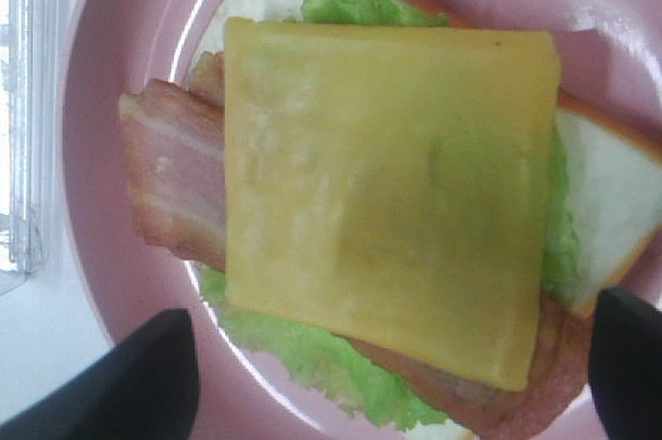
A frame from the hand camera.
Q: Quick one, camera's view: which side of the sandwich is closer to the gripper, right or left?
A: Left.
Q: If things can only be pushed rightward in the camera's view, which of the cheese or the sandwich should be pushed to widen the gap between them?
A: The sandwich.
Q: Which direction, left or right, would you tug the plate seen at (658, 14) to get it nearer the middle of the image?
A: Left.
